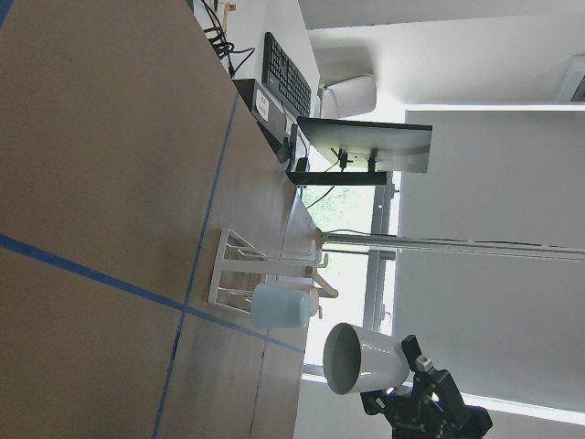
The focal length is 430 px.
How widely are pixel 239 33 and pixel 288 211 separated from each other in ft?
1.463

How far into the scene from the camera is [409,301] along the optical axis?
2.523m

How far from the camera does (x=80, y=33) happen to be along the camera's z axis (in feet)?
1.391

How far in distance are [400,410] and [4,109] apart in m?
0.557

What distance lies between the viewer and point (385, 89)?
2.647m

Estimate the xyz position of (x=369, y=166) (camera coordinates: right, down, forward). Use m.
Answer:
(0.223, -0.160, 1.235)

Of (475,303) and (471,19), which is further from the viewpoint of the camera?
(475,303)

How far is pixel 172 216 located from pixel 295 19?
1.048m

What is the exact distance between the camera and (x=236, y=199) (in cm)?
80.0

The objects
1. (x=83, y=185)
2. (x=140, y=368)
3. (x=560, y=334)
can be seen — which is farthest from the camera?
(x=560, y=334)

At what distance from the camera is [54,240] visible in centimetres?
40.9

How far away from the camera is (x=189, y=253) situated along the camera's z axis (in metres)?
0.649

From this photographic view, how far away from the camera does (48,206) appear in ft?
1.312

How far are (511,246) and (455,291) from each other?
1252mm

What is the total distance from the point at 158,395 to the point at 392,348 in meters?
0.327

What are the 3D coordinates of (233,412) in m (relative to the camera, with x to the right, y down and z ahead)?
(-0.117, 0.378, 0.841)

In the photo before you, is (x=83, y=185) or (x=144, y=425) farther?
(x=144, y=425)

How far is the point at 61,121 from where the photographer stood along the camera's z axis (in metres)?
0.409

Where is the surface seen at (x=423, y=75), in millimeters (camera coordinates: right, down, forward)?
(765, -857, 2485)

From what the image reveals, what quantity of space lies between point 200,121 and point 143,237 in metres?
0.216

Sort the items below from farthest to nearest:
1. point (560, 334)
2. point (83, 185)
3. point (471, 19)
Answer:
1. point (560, 334)
2. point (471, 19)
3. point (83, 185)

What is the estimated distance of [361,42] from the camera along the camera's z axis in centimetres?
229.1

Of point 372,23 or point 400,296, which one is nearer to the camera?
point 372,23
